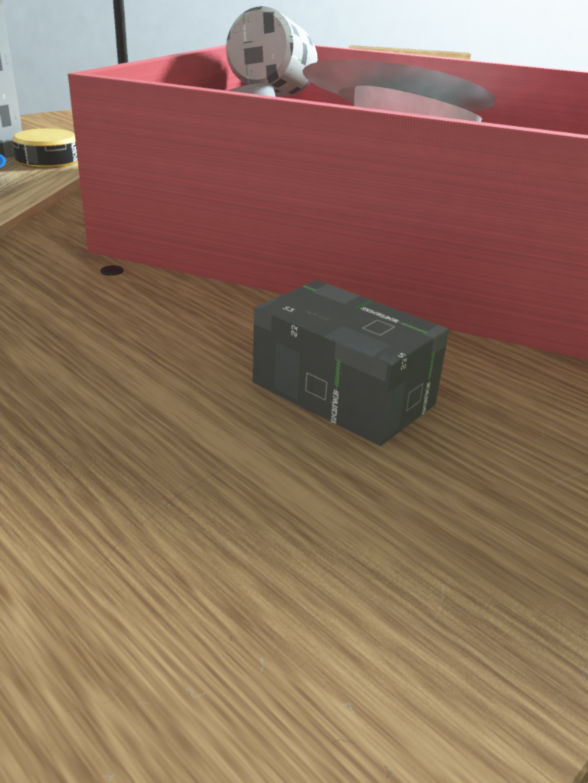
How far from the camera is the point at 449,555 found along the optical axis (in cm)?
38.2

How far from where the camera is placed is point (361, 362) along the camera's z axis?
44.5 cm

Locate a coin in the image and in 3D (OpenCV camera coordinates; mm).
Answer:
(112,270), at (-177, -118, 687)

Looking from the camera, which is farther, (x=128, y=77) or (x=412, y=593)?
(x=128, y=77)

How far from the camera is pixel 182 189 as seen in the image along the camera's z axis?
650 millimetres

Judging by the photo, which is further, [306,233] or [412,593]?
[306,233]

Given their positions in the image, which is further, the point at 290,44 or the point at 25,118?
the point at 25,118

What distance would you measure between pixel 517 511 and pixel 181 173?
42.3 cm

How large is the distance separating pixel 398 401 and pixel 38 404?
245mm

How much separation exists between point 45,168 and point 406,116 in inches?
22.92

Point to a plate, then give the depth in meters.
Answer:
[396,79], 0.707 meters

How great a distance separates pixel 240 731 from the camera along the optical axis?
291 mm

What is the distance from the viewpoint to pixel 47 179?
2.953ft

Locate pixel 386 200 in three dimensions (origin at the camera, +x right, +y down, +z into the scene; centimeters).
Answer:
(7.6, -15.7, 58.1)

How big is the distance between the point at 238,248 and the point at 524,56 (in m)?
2.637

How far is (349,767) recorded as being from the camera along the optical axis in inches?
11.02

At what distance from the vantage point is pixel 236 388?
1.695 ft

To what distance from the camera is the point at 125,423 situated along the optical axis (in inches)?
18.62

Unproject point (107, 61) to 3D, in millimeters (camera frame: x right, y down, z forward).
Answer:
(-781, -1384, 2961)
